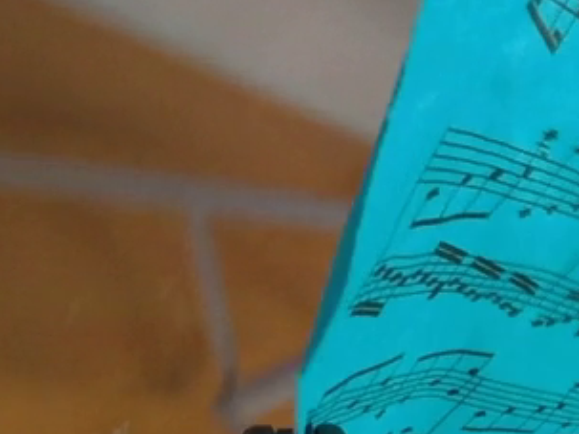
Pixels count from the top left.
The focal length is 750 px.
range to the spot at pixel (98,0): 636 mm
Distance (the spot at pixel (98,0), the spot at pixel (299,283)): 304 mm
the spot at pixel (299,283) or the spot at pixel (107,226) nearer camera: the spot at pixel (107,226)
